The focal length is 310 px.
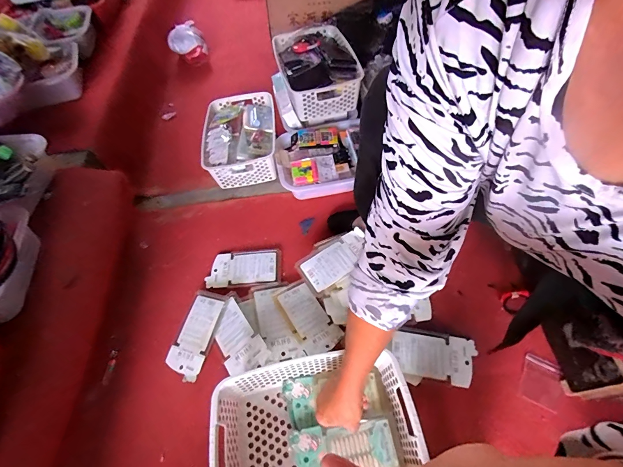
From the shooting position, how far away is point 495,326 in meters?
0.600

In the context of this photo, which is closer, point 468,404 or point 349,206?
point 468,404

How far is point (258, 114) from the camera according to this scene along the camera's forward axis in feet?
2.913

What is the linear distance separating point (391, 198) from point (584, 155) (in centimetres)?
13.1

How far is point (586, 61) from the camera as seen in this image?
0.492ft

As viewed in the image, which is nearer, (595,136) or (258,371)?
(595,136)

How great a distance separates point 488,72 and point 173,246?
0.721 meters

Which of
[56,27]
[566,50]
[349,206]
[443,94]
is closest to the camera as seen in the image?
[566,50]

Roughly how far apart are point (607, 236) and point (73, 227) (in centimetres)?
78.6

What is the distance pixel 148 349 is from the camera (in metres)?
0.637

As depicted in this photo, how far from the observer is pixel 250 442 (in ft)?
1.707

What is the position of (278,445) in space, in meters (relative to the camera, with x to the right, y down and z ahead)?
(-0.056, 0.354, 0.516)

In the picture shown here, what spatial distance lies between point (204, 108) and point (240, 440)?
1.123 metres

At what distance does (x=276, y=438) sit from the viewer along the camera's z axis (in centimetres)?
52.2

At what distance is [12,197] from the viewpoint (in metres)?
0.516

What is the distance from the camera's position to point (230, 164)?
0.788m

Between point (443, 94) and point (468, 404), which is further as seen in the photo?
point (468, 404)

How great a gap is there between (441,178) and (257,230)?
0.582 metres

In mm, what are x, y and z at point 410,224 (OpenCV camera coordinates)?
(89, -8, 276)

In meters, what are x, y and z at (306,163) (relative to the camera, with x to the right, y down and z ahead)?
(-0.013, -0.174, 0.765)

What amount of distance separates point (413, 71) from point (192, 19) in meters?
1.755

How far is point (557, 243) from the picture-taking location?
9.24 inches

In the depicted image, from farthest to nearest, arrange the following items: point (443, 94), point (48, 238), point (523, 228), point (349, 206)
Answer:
point (349, 206)
point (48, 238)
point (523, 228)
point (443, 94)
